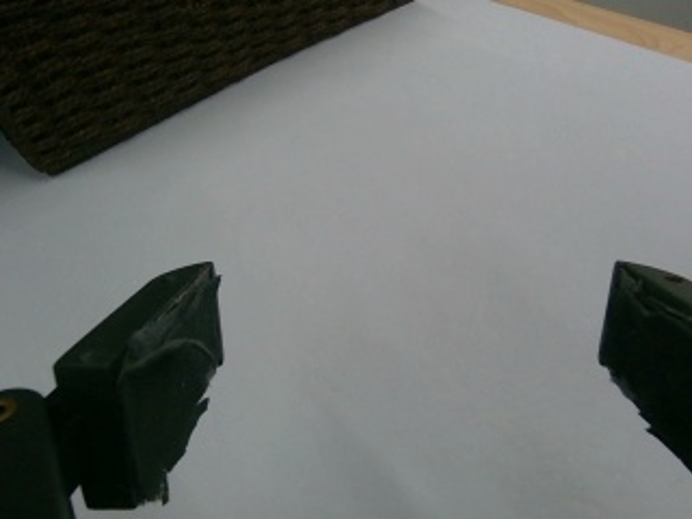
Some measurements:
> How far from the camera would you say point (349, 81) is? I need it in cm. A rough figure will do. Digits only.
38
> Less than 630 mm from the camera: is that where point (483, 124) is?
Yes.
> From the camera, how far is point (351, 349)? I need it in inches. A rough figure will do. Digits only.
9
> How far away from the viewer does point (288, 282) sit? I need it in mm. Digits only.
251
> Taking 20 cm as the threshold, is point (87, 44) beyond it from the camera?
Yes.
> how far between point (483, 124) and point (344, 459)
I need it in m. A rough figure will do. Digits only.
0.24
